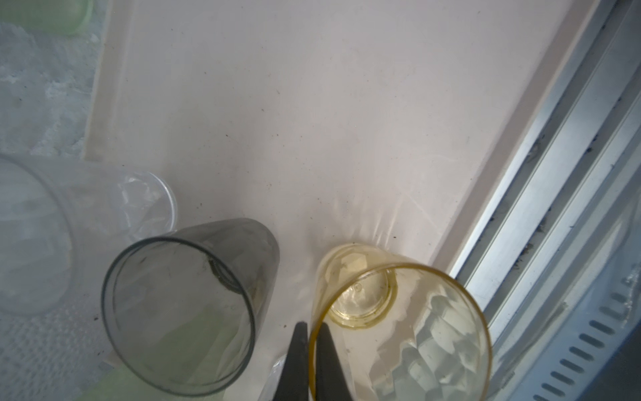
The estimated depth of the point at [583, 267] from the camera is 15.2cm.
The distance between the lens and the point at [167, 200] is 17.2cm.
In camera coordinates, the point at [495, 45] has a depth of 13.6cm.
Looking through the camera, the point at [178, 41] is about 15.6cm away.
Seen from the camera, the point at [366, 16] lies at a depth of 14.1cm.
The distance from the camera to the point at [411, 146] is 15.0cm.
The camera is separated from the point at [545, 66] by 13.4cm.
